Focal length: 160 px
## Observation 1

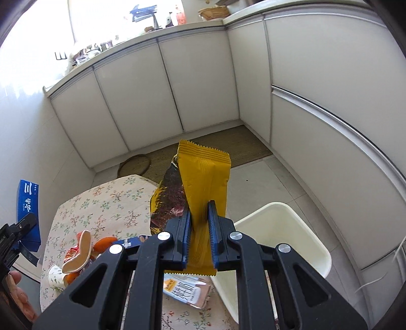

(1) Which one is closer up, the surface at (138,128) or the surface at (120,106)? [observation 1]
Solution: The surface at (120,106).
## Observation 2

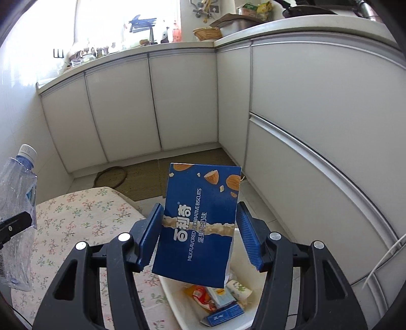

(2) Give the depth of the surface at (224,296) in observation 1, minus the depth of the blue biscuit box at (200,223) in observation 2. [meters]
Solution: 0.104 m.
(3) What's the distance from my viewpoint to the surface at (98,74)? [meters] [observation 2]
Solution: 0.636 m.
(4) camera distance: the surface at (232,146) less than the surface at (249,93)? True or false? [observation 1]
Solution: False.
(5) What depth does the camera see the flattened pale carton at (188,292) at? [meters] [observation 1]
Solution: 0.206 m.
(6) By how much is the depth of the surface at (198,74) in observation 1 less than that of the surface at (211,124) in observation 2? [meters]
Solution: 0.231 m.
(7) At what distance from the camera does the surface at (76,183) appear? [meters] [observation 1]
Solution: 0.810 m.
